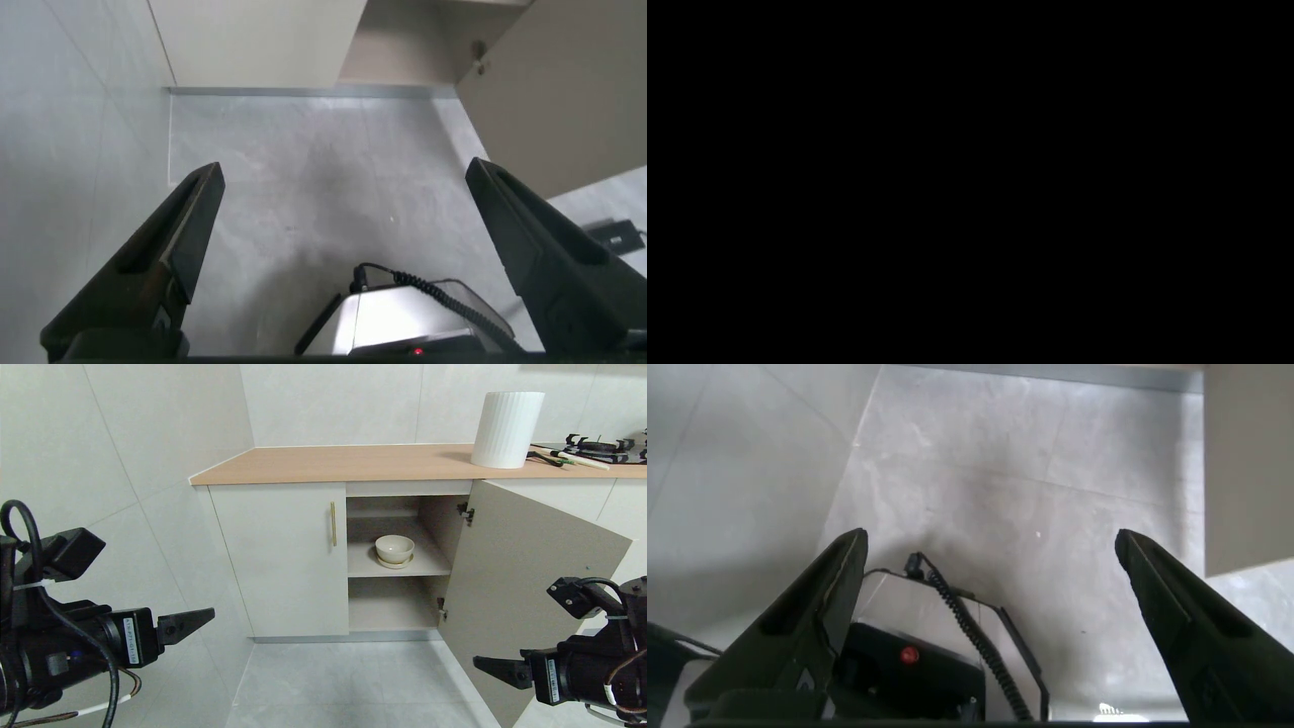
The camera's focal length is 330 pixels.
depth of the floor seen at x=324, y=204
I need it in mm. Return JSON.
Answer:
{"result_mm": 918}
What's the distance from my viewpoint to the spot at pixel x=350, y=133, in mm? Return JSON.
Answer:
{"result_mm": 1013}
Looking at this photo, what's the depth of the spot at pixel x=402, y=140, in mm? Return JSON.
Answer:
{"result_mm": 1042}
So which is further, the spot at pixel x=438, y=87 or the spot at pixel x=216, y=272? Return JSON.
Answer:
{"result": "spot at pixel x=438, y=87"}
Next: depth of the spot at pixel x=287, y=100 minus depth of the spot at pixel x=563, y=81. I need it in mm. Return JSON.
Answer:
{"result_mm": 313}
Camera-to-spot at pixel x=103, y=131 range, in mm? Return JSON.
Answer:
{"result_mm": 480}
